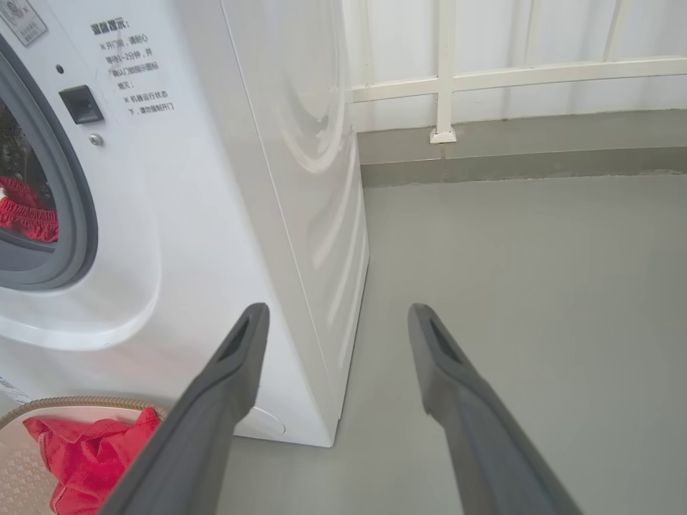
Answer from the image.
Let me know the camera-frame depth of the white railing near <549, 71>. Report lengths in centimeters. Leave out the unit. 86.4
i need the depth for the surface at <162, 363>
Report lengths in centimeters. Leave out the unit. 36.8
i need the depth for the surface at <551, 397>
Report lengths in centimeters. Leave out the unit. 48.1
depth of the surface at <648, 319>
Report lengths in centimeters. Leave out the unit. 55.1
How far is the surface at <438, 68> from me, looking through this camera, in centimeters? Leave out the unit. 88.1
